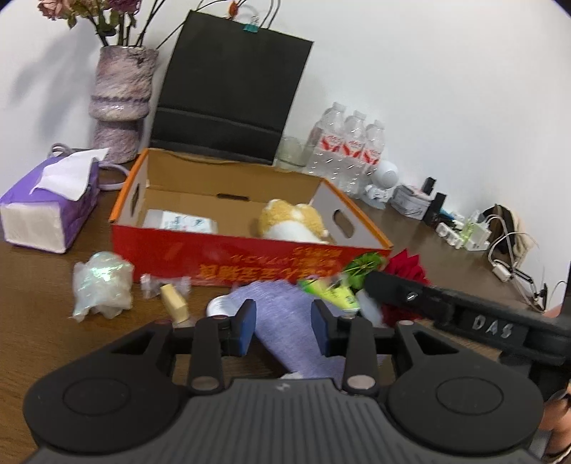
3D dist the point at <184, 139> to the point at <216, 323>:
458 mm
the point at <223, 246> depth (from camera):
246 mm
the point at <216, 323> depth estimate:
95 mm
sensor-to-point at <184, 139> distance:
459 mm
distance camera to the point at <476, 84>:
619 mm
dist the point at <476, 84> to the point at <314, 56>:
607 mm
